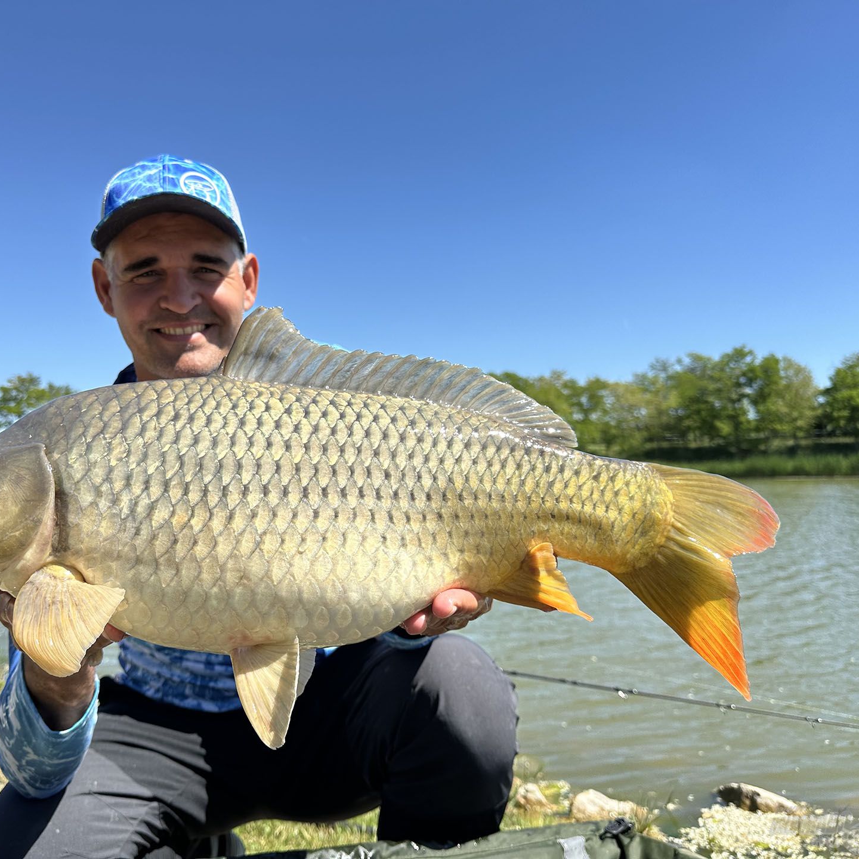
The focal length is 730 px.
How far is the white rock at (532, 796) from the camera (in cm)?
311.7
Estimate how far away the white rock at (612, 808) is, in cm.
303.3
